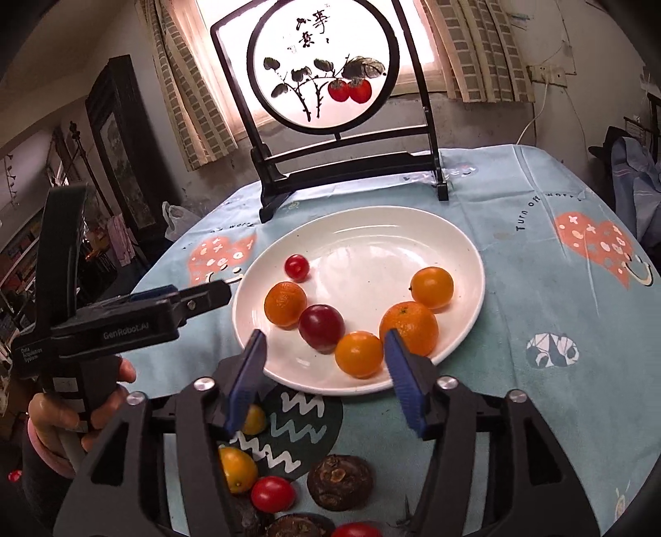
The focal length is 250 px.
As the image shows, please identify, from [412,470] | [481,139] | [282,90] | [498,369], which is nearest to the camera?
[412,470]

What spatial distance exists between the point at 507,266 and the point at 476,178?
9.82 inches

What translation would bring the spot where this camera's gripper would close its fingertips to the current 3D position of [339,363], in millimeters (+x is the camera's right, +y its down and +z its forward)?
(8, 34, 53)

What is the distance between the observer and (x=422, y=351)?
0.17 m

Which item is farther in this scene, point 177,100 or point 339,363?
point 177,100

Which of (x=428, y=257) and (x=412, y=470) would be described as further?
(x=428, y=257)

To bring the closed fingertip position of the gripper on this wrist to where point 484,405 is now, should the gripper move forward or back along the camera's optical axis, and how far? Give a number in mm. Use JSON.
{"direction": "back", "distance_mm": 62}

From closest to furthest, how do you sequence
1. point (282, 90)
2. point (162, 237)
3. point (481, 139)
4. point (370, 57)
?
point (370, 57), point (282, 90), point (481, 139), point (162, 237)

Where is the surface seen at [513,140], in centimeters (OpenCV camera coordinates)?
(76.6, -53.2, 73.3)

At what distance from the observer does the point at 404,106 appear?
2.737 ft

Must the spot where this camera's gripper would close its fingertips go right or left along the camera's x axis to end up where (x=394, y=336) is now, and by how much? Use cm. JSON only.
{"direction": "right", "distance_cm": 3.0}

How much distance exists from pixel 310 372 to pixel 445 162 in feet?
1.64

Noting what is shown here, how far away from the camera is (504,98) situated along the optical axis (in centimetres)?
55.2

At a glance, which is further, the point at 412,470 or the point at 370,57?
the point at 370,57

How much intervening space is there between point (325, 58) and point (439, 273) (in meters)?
0.40

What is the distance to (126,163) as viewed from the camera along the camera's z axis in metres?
1.16

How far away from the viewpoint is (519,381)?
0.13m

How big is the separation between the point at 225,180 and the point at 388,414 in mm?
1448

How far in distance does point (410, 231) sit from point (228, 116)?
3.919 ft

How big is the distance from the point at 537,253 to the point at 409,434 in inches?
8.88

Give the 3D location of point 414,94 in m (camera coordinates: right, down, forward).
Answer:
(0.343, -0.691, 0.789)

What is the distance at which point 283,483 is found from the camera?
124 mm

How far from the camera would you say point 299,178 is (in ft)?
1.65

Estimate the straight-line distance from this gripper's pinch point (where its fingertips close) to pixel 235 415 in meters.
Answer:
0.07

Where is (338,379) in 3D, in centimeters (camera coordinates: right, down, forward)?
(0.8, 8.5, 18.4)

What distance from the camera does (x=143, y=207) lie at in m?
1.36

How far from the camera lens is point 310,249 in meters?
0.34
